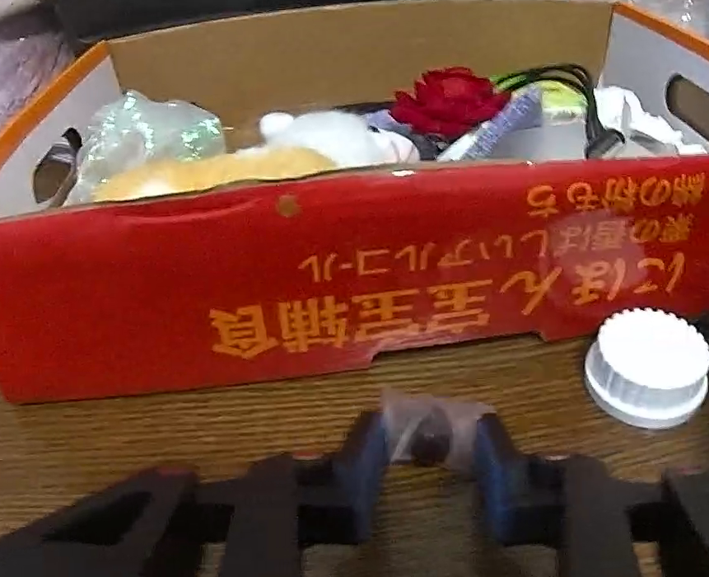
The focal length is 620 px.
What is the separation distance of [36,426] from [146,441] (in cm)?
4.6

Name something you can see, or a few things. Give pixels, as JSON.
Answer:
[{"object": "small clear packet", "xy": [430, 427]}]

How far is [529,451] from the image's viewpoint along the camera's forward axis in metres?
0.171

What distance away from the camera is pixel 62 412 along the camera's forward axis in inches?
7.75

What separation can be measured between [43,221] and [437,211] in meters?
0.109

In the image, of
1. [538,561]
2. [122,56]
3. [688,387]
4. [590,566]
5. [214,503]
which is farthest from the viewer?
[122,56]

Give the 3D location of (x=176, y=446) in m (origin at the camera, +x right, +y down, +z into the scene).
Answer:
(-0.057, 0.049, 0.183)

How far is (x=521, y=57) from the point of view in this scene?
1.203 ft

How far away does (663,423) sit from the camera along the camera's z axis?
0.556 feet

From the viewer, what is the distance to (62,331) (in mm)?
177

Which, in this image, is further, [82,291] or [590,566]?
[82,291]

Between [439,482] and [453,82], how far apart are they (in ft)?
0.621

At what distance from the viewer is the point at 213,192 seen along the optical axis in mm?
155

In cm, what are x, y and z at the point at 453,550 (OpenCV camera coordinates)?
(2.4, 6.8, 14.8)

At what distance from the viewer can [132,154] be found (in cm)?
25.1

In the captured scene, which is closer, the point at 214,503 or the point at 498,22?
the point at 214,503

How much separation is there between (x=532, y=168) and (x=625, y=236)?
0.137 feet

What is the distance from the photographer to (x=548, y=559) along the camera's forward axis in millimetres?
143
